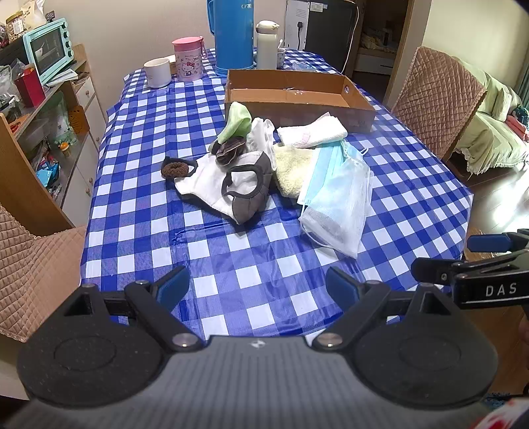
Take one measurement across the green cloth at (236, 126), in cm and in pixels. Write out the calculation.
True size ≈ 4.0 cm
Edges: (226, 122), (249, 132)
Apparent size = √((249 − 226)² + (132 − 122)²) = 25 px
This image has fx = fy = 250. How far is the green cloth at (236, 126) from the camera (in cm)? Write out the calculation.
Depth = focal length × true size ÷ apparent size = 250 × 4.0 ÷ 25 = 40.0 cm
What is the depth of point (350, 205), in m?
0.33
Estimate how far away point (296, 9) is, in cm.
101.3
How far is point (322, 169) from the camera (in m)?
0.38
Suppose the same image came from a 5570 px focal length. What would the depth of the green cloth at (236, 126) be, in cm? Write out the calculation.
Depth = focal length × true size ÷ apparent size = 5570 × 4.0 ÷ 25 = 891.2 cm
